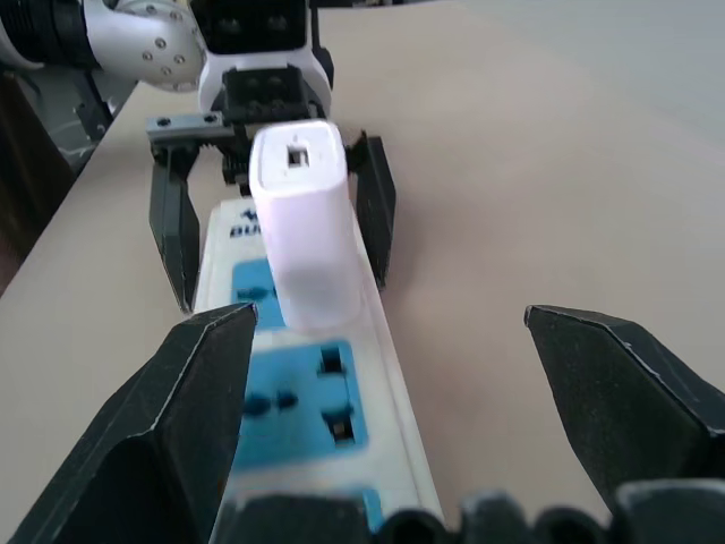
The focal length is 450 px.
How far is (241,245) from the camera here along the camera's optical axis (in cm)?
16.9

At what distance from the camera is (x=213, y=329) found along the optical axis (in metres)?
0.078

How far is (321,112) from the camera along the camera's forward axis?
21.3cm

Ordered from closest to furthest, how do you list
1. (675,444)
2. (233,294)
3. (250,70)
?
(675,444) < (233,294) < (250,70)

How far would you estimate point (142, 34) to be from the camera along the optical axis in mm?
247

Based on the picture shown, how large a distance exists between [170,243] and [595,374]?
0.151 m

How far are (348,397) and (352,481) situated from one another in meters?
0.022

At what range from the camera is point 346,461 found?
0.109 meters

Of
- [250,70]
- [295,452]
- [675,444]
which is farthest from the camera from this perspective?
[250,70]

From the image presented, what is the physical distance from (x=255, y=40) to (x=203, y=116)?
0.043 m

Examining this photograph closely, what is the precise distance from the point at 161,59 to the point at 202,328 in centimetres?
23.5

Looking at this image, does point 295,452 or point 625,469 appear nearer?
point 625,469

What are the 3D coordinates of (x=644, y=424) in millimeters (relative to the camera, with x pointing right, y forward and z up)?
(43, 66, -23)

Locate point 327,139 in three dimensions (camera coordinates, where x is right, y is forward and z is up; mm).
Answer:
(-8, 130, 38)

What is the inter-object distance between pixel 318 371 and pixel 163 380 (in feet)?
0.218

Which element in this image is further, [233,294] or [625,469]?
[233,294]

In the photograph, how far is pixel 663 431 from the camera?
6.3cm

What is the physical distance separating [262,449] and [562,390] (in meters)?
0.072

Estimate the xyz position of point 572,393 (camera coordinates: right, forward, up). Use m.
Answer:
(0.041, 0.085, -0.023)

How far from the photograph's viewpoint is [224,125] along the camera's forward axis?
0.649 feet

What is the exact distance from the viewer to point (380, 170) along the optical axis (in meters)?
0.202

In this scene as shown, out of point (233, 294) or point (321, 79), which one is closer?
point (233, 294)

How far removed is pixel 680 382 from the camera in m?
0.063
